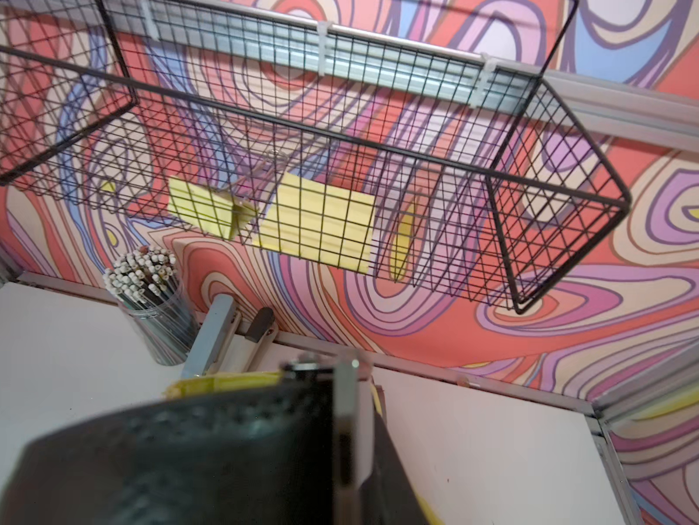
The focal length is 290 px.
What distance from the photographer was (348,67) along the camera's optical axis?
25.5 centimetres

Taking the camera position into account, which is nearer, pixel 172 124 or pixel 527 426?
pixel 172 124

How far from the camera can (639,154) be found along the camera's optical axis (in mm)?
297

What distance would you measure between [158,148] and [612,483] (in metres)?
0.845

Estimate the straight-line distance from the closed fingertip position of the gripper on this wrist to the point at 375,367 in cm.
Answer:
48.6

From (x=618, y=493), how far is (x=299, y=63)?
74.0 cm

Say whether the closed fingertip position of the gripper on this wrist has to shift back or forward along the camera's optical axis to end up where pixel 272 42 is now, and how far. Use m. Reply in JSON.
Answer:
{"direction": "forward", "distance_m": 0.153}

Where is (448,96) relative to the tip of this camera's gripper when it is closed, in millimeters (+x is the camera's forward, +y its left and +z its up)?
(165, -88, 188)

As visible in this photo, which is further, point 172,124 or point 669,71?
point 172,124

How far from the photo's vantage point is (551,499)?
0.456 meters

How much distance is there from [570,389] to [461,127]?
54.2cm

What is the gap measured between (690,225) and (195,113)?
0.578m

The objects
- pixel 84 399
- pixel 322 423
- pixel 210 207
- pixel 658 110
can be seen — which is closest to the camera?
pixel 322 423

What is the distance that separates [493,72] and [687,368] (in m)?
0.537

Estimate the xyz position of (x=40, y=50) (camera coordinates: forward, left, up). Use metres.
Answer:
(0.322, 0.346, 0.222)

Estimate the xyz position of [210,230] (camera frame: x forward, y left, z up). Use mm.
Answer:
(190, 91, 19)

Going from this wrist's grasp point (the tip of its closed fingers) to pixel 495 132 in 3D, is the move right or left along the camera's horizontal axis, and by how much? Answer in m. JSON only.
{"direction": "right", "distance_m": 0.150}

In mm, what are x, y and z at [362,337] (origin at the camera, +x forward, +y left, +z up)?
(578, -24, -138)

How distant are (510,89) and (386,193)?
0.166 meters

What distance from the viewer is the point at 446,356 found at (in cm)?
57.2

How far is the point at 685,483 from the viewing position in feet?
1.430

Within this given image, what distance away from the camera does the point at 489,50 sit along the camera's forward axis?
268mm

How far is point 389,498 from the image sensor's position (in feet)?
0.205

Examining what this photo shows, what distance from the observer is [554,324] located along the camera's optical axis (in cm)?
47.3

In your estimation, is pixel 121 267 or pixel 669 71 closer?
pixel 669 71

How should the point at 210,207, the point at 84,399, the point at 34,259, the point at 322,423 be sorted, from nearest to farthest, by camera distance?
the point at 322,423, the point at 210,207, the point at 84,399, the point at 34,259

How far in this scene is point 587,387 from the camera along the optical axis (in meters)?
0.558
